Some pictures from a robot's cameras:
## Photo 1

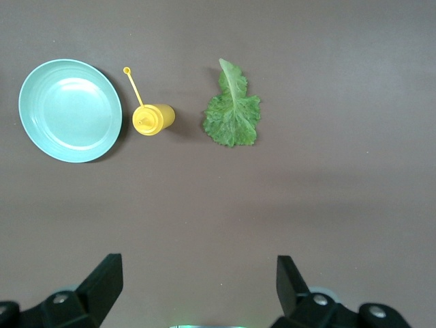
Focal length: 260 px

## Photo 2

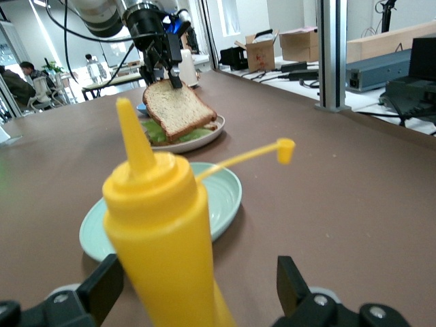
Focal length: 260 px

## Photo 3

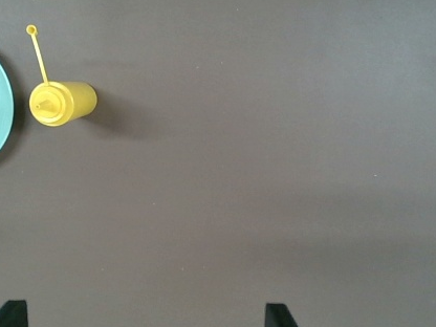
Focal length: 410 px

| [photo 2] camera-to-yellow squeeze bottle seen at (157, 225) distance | 0.101 metres |
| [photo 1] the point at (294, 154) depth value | 0.561 metres |
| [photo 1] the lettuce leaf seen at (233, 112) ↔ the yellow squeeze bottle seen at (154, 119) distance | 0.182 metres |
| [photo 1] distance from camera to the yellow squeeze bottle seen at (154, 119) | 0.393 metres |
